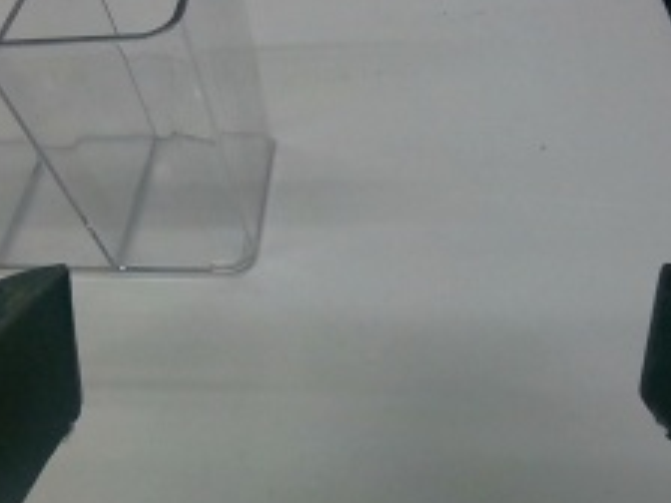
1. Is the distance from the camera to the surface at (x=220, y=297) greater than the distance to the surface at (x=501, y=432)? Answer yes or no.
yes
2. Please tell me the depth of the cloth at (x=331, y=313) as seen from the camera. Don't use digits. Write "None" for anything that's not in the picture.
None
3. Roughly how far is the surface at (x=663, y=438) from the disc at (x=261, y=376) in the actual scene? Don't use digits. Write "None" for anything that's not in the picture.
None
4. Quick one: the surface at (x=181, y=214) or the holder at (x=10, y=88), which is farther out from the camera? Write "None" for anything that's not in the picture.
the surface at (x=181, y=214)
5. Would you say the surface at (x=531, y=426) sits under 20 inches away from the camera? Answer yes or no.
yes
